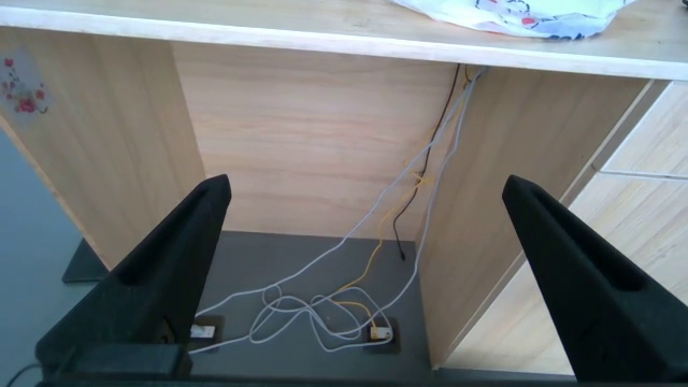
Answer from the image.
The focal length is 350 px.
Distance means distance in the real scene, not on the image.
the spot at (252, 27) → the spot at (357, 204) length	90.6 centimetres
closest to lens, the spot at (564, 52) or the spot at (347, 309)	the spot at (564, 52)
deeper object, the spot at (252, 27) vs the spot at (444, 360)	the spot at (444, 360)
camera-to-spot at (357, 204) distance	124.1 centimetres
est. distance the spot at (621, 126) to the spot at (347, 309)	91.5 centimetres
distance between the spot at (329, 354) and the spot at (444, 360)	33.5 centimetres
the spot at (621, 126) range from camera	45.2 centimetres
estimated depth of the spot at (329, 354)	110.9 centimetres
